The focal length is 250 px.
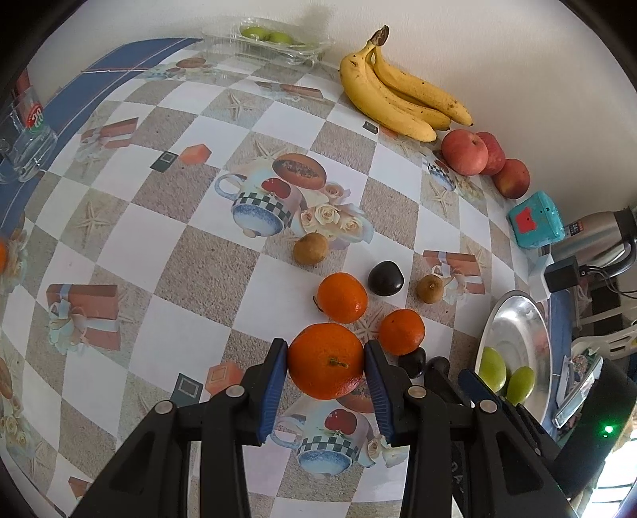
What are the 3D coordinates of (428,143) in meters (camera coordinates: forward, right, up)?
(0.304, 0.162, 0.209)

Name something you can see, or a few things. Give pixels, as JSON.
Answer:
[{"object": "steel kettle", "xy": [589, 239]}, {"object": "glass mug", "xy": [28, 136]}]

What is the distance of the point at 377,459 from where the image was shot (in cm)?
16.3

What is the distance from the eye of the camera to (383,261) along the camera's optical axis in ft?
0.644

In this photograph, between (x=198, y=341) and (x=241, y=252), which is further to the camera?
(x=241, y=252)

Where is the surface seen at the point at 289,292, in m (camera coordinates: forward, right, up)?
(0.181, -0.025, -0.009)

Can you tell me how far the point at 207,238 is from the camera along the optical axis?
17.2 centimetres

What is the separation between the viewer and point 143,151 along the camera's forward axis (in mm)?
169

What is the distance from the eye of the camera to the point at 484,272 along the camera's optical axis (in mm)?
259

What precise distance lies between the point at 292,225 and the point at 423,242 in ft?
0.440

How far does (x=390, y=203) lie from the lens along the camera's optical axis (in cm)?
23.5

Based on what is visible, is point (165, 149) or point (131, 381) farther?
point (165, 149)

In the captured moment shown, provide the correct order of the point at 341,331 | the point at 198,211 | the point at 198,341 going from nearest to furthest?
the point at 341,331 < the point at 198,341 < the point at 198,211

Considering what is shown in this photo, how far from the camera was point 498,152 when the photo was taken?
0.286 metres

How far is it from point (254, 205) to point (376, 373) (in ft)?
0.523

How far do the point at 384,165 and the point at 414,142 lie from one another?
0.330 feet

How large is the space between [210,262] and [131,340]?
0.282 ft

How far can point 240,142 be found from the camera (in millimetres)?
203
